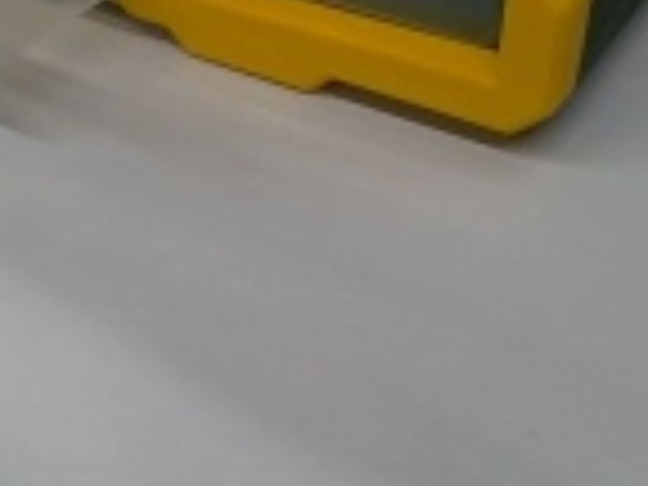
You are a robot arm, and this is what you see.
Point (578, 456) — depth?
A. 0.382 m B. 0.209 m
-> B
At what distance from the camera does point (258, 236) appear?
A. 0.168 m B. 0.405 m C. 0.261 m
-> C
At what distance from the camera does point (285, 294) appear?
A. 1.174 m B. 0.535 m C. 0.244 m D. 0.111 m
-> C
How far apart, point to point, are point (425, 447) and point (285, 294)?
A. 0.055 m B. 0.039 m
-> A
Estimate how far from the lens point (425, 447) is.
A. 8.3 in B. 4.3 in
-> A
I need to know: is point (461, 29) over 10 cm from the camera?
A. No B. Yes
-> B
